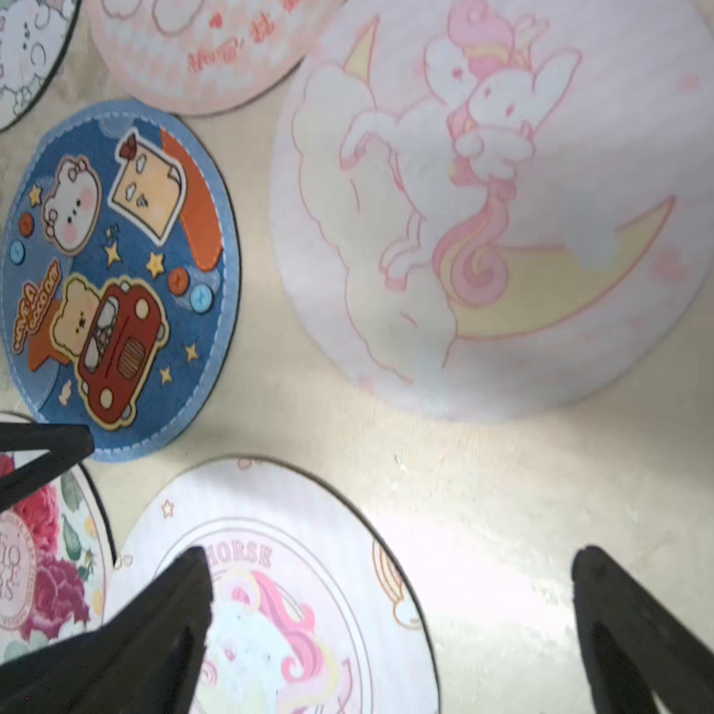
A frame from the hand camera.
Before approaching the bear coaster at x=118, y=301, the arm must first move 15 cm left and 0 cm up.
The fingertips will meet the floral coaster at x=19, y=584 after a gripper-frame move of 23 cm left, 15 cm down and 10 cm forward.
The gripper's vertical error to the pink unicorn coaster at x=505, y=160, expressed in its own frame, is 7 cm up.
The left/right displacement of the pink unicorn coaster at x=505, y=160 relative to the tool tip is 4 cm right.
